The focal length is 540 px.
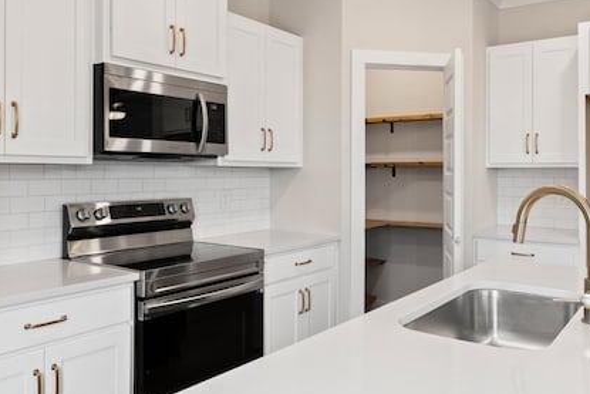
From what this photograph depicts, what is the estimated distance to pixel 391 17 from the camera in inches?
137

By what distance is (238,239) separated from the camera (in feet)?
10.9

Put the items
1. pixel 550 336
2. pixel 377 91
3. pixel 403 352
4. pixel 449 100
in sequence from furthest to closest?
pixel 377 91
pixel 449 100
pixel 550 336
pixel 403 352

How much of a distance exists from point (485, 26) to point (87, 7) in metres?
2.65

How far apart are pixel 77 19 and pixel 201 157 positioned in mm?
906

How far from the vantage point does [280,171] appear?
379 cm

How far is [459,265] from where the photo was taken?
3218mm

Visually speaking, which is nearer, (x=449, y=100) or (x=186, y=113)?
(x=186, y=113)

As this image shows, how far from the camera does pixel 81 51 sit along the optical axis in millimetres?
2399

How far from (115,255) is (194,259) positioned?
40cm

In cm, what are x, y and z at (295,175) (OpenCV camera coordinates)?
(1, -15, 371)

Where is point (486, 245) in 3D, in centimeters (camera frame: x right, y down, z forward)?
(129, 33, 353)

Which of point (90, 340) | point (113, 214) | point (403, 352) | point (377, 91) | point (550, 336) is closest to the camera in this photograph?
point (403, 352)

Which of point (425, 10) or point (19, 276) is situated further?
point (425, 10)

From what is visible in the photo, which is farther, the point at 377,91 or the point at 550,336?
the point at 377,91

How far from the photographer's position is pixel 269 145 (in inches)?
135

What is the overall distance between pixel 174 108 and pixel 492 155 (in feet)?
7.47

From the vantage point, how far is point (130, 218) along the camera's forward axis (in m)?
2.86

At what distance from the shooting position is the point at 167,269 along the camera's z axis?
2.35 meters

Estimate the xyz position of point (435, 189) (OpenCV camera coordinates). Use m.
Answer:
(1.20, -0.06, 4.49)

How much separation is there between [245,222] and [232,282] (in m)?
1.01

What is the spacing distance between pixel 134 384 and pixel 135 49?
57.8 inches

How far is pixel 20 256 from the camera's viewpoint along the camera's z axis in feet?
8.08
